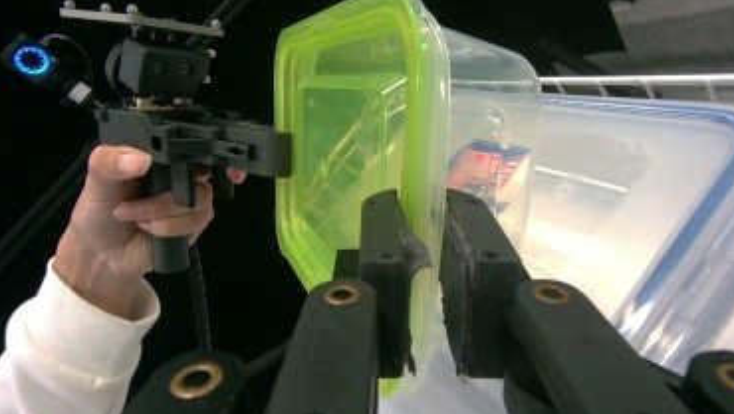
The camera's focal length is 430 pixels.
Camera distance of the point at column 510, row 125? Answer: 0.160 m
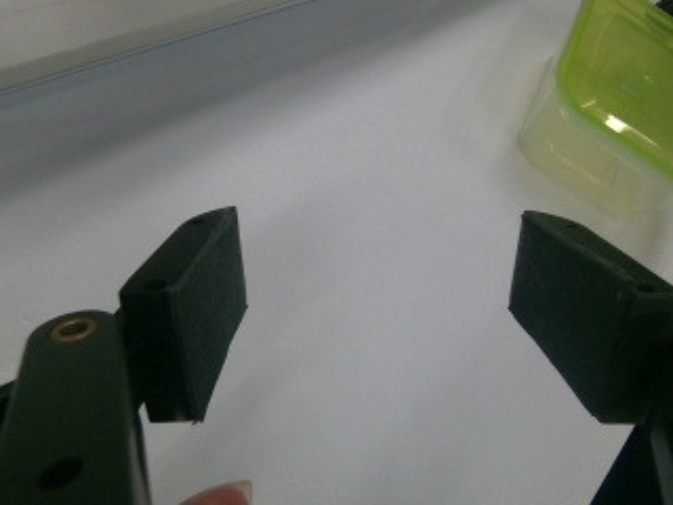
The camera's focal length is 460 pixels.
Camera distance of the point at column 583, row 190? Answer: 0.272 m
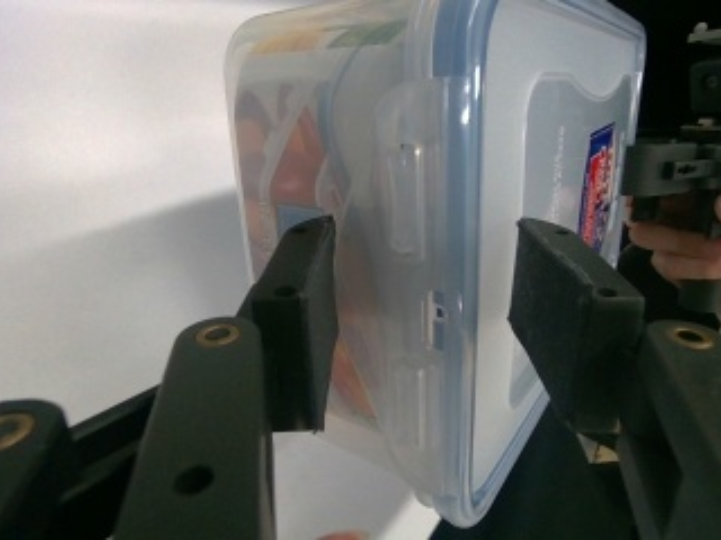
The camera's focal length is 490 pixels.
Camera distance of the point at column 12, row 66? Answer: 0.146 m
